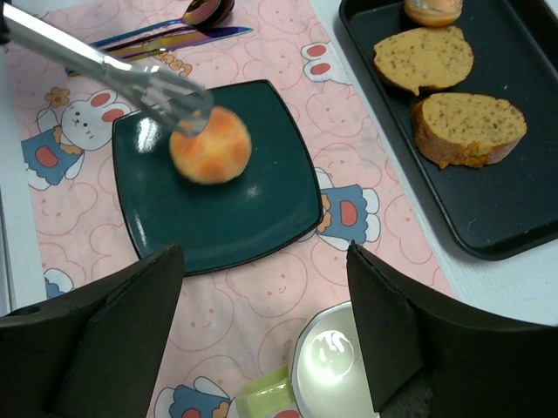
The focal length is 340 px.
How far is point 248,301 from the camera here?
0.316m

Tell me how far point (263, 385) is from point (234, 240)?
0.132m

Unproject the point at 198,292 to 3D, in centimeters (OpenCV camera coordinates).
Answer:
(-7.5, 7.3, 31.7)

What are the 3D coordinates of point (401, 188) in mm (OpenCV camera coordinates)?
(126, -27, 352)

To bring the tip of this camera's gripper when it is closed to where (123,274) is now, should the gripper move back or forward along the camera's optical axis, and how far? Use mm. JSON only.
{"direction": "back", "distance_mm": 47}

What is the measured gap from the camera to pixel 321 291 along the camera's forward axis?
12.62 inches

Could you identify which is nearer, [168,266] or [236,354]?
[168,266]

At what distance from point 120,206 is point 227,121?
0.131 metres

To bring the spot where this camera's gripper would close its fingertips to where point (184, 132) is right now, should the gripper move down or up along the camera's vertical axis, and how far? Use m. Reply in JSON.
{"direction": "up", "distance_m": 0.085}

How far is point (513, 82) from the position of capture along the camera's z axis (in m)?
0.390

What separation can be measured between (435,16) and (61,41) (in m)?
0.364

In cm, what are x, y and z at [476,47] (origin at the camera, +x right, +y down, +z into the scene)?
(23.6, -19.9, 40.3)

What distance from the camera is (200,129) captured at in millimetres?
290

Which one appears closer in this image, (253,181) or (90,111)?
(253,181)

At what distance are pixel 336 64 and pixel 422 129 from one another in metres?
0.125

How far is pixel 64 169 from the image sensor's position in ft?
1.147

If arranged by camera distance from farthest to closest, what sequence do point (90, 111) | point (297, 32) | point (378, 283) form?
point (297, 32) → point (90, 111) → point (378, 283)

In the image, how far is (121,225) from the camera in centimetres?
33.4

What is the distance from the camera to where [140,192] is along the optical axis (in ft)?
1.066

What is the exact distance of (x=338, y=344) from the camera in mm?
297

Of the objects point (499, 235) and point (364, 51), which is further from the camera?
point (364, 51)

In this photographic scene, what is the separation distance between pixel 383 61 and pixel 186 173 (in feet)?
0.806

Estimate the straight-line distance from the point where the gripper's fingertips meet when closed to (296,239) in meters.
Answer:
0.167

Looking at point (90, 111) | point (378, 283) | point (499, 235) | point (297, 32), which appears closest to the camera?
point (378, 283)

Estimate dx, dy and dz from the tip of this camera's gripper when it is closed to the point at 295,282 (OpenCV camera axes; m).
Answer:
(0.021, 0.048, 0.173)

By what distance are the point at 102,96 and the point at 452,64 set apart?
0.387m

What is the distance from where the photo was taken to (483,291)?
324mm
